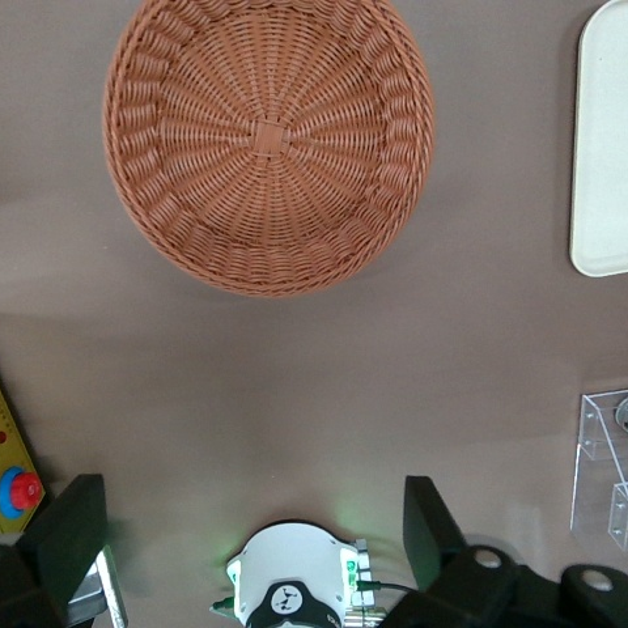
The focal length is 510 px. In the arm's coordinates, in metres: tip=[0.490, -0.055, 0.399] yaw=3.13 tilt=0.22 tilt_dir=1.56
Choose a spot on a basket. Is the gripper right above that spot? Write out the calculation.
Basket: pixel (268, 123)
Spot straight below the gripper: (281, 228)
Offset right in the image ~ -0.011 m
Offset up in the image ~ 0.101 m
Image right, in the arm's axes = (cos(yaw), sin(yaw)) = (cos(3.13), sin(3.13)) = (-1.000, 0.012)
Image up, in the arm's axes = (-sin(yaw), cos(yaw)) = (-0.012, -1.000)
Move = offset right * image right + offset up * image up = -0.011 * (-1.000, 0.012) + 0.101 * (-0.012, -1.000) = (0.010, -0.101) m
Goal = tip + move = (0.490, -0.055) + (0.010, -0.101) = (0.500, -0.156) m
Distance to move = sqrt(0.010**2 + (-0.101)**2) = 0.101 m
Lined up (within 0.02 m)? 0.101 >= 0.02, so no
